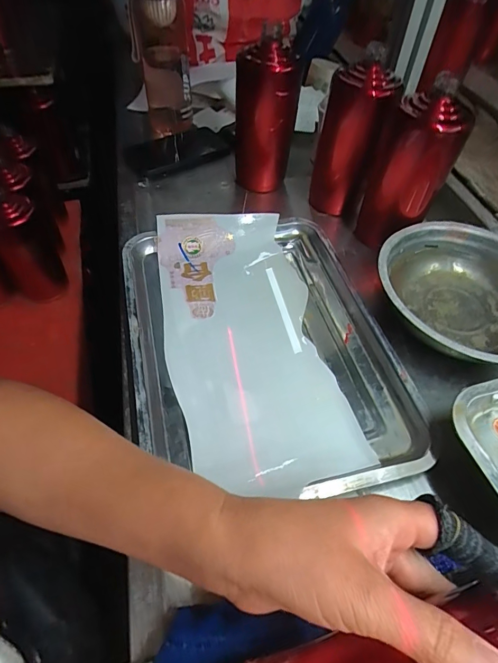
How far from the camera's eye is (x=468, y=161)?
0.628 m

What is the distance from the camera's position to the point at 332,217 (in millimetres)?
571

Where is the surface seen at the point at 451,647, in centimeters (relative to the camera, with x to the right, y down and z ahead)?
(7.9, 12.3, 14.9)

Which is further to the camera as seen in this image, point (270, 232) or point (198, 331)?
point (270, 232)

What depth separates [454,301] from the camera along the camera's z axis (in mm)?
458

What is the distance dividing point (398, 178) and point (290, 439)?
0.340m

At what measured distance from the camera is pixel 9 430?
0.805 feet

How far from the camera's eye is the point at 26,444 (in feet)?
0.783

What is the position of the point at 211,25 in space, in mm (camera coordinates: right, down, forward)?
(-76, -614, 766)

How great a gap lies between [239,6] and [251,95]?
392mm

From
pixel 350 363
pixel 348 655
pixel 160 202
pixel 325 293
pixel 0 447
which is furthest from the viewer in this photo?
pixel 160 202

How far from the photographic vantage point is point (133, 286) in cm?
42.4

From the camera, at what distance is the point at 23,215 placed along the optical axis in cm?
58.3

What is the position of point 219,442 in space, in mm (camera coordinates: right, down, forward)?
(-27, 99, 340)

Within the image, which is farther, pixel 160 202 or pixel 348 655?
pixel 160 202

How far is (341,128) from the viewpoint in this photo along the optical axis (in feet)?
1.665

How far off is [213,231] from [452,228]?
302mm

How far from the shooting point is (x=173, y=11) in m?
0.612

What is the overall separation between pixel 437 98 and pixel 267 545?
463 millimetres

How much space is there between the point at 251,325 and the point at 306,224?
0.593 ft

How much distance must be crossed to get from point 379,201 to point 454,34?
42.9cm

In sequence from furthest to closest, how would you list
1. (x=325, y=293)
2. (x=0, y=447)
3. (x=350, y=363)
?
(x=325, y=293), (x=350, y=363), (x=0, y=447)

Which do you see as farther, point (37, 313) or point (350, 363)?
point (37, 313)
